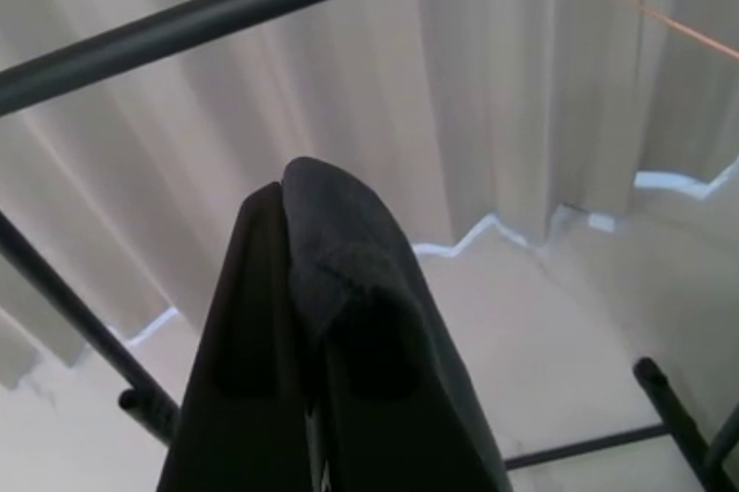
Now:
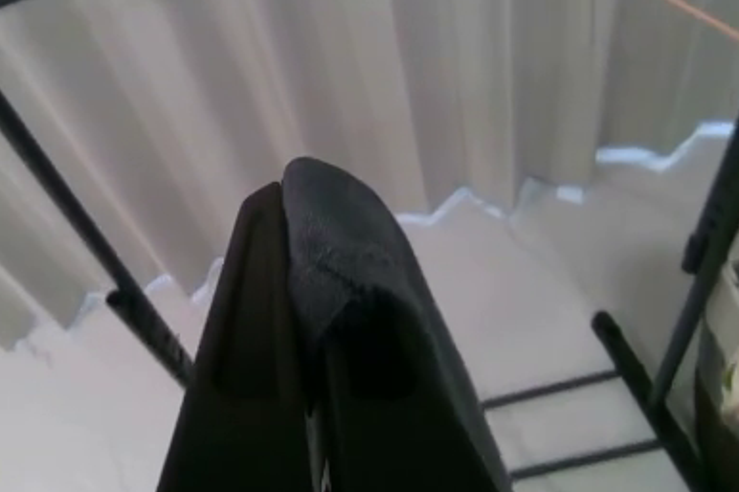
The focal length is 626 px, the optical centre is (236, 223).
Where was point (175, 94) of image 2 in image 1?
[183, 129]
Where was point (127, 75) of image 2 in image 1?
[131, 111]
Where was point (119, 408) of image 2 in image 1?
[127, 455]
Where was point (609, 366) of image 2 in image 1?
[656, 421]
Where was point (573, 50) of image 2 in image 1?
[615, 77]
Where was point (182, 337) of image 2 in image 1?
hidden
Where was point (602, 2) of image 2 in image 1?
[650, 27]
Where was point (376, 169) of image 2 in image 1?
[397, 199]
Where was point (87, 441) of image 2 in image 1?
[94, 491]
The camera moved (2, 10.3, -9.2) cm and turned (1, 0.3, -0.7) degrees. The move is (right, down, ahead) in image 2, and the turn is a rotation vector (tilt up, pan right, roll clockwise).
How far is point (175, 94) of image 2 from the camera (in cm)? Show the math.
In image 1: (183, 129)
Lens distortion: small
Corrected for the turn = (183, 129) rotated by (-1, -0.3, 0.7) degrees = (181, 139)
Shift in y = 139 - 94 = 45 px
Pixels from centre = 139 - 223 = -84 px
Depth = (focal length · move down - pixels from centre · move ahead) / shift = (626 · 10.3 - (-84) · (-9.2)) / 45 = (6447.8 - 772.8) / 45 = 5675 / 45 = 126.1 cm
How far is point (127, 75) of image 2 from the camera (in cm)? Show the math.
In image 1: (131, 111)
Lens distortion: small
Corrected for the turn = (131, 111) rotated by (-1, -0.3, 0.7) degrees = (129, 121)
Shift in y = 121 - 75 = 46 px
Pixels from centre = 121 - 223 = -102 px
Depth = (focal length · move down - pixels from centre · move ahead) / shift = (626 · 10.3 - (-102) · (-9.2)) / 46 = (6447.8 - 938.4) / 46 = 5509.4 / 46 = 119.8 cm
